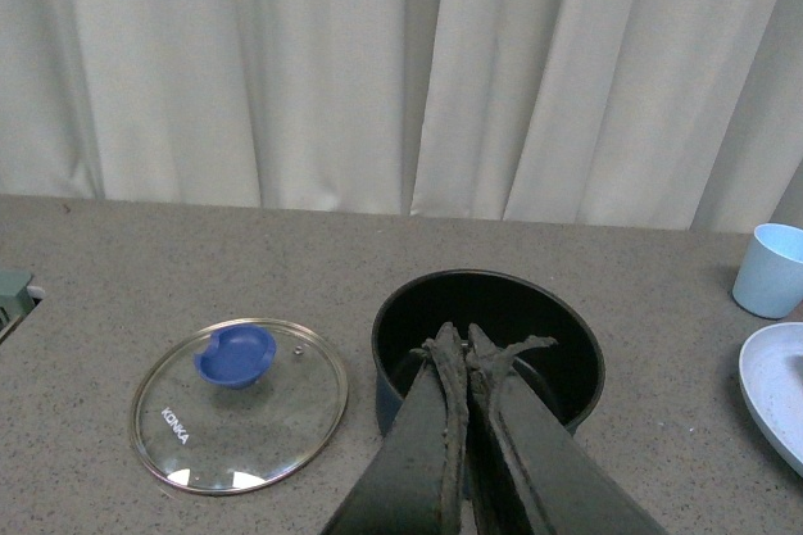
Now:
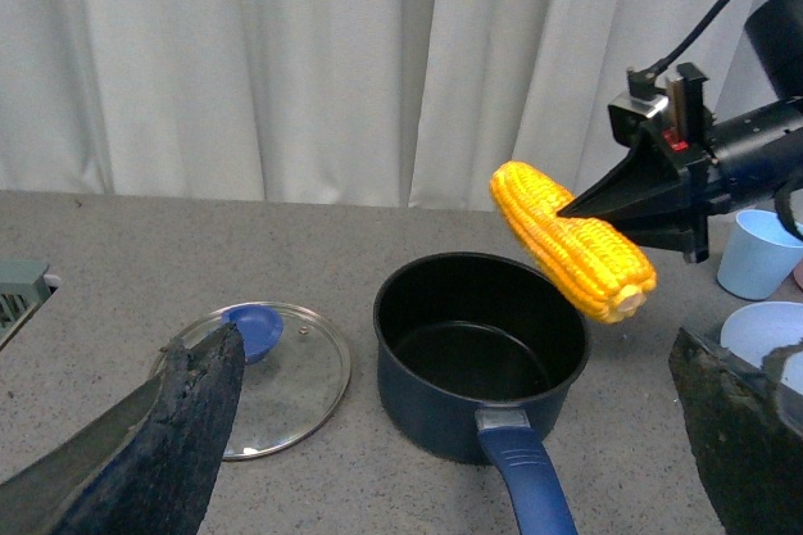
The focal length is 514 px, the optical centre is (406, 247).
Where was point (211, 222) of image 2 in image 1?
[204, 230]
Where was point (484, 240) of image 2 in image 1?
[488, 251]
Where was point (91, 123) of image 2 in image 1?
[80, 125]
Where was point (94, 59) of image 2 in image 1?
[82, 59]
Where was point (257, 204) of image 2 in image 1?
[252, 211]
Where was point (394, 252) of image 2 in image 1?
[395, 263]
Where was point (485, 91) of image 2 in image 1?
[492, 96]
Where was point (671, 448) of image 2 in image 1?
[688, 483]
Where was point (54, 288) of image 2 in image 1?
[38, 300]
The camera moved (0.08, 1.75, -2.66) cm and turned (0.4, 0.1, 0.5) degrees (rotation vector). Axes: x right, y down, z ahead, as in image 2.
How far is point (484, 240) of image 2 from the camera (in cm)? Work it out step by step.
Same point in image 1: (488, 251)
Lens distortion: small
Without the rotation = (488, 251) rotated by (-0.4, -0.1, -0.5) degrees = (487, 254)
Disparity in y = 254 - 240 = 14 px
Pixels from centre = 254 - 247 = 7 px
Depth = (focal length * move down - pixels from centre * move ahead) / disparity = (514 * 1.75 - 7 * (-2.66)) / 14 = (899.5 - (-18.62)) / 14 = 918.12 / 14 = 65.6 cm
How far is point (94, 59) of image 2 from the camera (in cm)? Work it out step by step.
Same point in image 1: (82, 59)
Lens distortion: small
Without the rotation = (82, 59) rotated by (-0.4, -0.1, -0.5) degrees = (80, 66)
Disparity in x = 80 - 94 = -14 px
Pixels from centre = 80 - 406 = -326 px
Depth = (focal length * move right - pixels from centre * move ahead) / disparity = (514 * 0.08 - (-326) * (-2.66)) / (-14) = (41.12 - 867.16) / (-14) = -826.04 / (-14) = 59.0 cm
